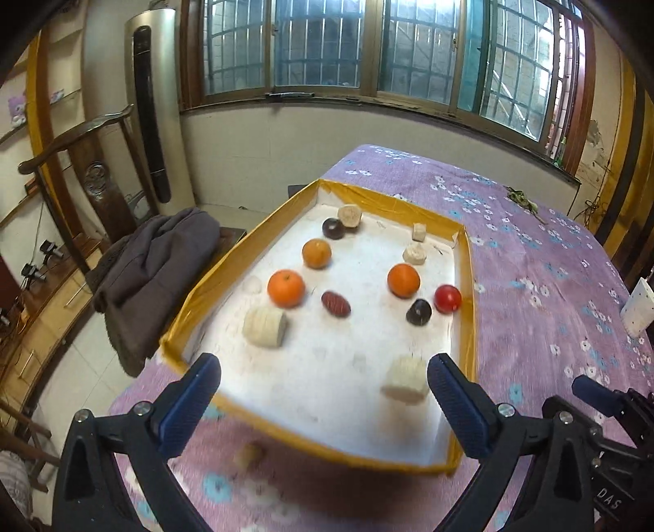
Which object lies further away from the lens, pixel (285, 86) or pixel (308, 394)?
Pixel (285, 86).
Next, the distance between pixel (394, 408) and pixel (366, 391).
1.0 inches.
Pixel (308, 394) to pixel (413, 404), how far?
3.3 inches.
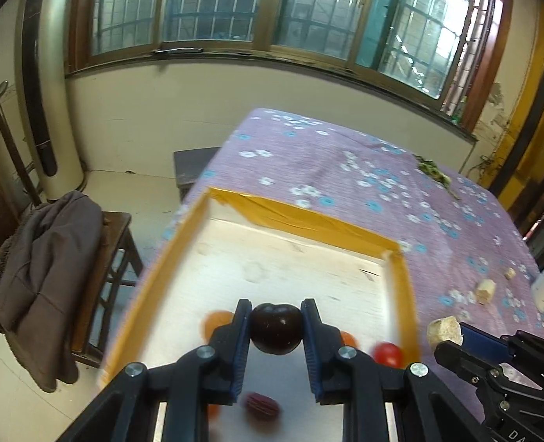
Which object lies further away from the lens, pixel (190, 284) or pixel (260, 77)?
Pixel (260, 77).
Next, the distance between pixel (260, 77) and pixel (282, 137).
32.6 inches.
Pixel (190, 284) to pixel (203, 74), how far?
49.2 inches.
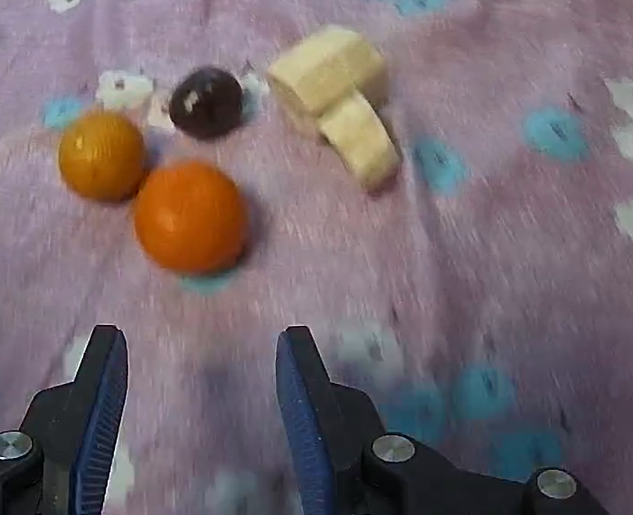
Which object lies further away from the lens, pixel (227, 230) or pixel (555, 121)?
Pixel (555, 121).
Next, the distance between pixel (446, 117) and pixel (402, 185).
1.4 inches.
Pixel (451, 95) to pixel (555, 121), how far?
1.6 inches.
